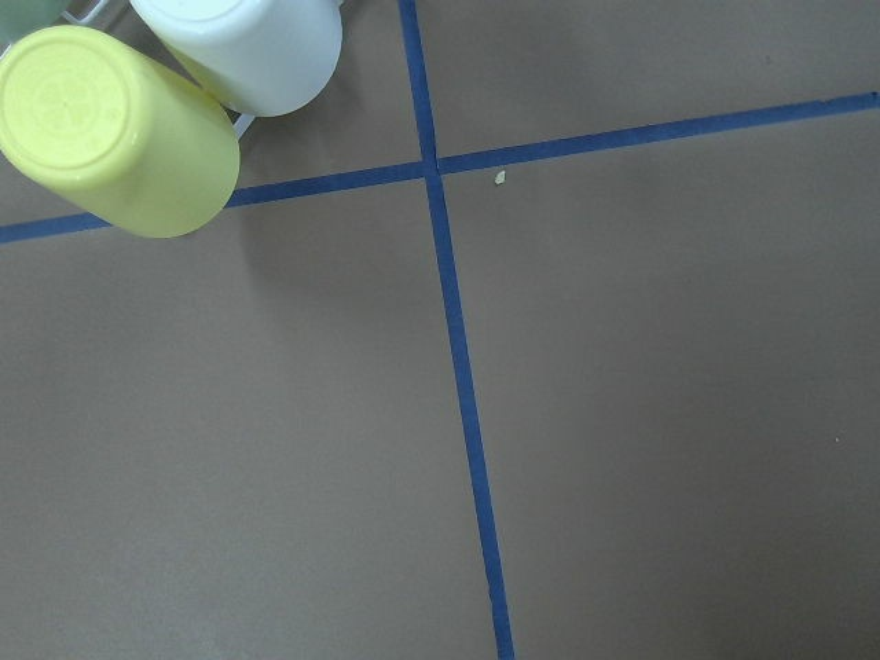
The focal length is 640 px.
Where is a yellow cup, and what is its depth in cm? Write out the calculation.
Location: (105, 127)
Opposite edges: (73, 202), (153, 61)
Apparent span = √((153 - 73)² + (202 - 61)²) = 162 px
True span ≈ 6.0 cm
Depth = focal length × true span / apparent span = 640 × 6.0 / 162 = 23.7 cm
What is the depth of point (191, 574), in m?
0.392
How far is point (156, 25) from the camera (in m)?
0.227
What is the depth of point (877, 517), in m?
0.390
